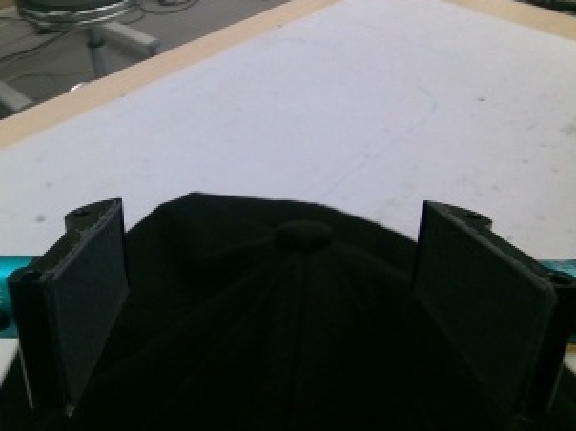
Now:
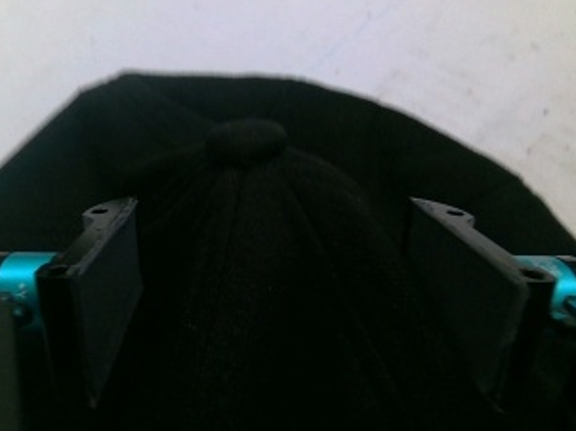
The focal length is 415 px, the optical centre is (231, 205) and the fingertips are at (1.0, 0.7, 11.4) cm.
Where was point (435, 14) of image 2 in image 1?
[419, 157]
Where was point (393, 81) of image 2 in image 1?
[389, 207]
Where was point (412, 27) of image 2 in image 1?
[401, 167]
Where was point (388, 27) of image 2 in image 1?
[382, 166]
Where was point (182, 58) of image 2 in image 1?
[220, 181]
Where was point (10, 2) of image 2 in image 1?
[78, 128]
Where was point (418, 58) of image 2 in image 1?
[408, 190]
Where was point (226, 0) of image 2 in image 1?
[254, 139]
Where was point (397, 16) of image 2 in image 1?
[389, 157]
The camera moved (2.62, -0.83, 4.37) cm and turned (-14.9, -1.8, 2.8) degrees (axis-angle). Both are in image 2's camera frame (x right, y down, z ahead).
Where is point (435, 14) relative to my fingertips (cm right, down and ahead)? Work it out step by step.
In image 1: (419, 157)
Lens distortion: small, but the point shifts too little to triangulate reliably
Estimated depth ~ 23.6 cm
Right of the camera ~ 11.8 cm
Down from the camera ~ -11.0 cm
From the fingertips = (right, down, depth) - fingertips = (11.8, -11.0, 23.6) - (1.0, 0.7, 11.4) = (10.8, -11.7, 12.2) cm
Would the fingertips close on that exact spot? no
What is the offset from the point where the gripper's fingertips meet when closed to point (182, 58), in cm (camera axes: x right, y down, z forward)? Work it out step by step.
In image 1: (220, 181)
Lens distortion: small
Corrected for the turn = (220, 181) rotated by (14.9, 1.8, -2.8) degrees = (229, 69)
Shift in x = 229 - 182 = 47 px
Pixels from centre = 229 - 231 = -2 px
Depth = (focal length * move right - pixels from centre * move ahead) / shift = (415 * 2.62 - (-2) * 4.37) / 47 = (1087.3 - (-8.74)) / 47 = 1096.04 / 47 = 23.3 cm
Right of the camera = (x - centre x) * depth / focal length = (182 - 231) * 23.3 / 415 = -2.8 cm
Down from the camera = (y - centre y) * depth / focal length = (58 - 205) * 23.3 / 415 = -8.3 cm
From the fingertips = (right, down, depth) - fingertips = (-2.8, -8.3, 23.3) - (1.0, 0.7, 11.4) = (-3.8, -9.0, 11.9) cm
Would the fingertips close on that exact spot? no
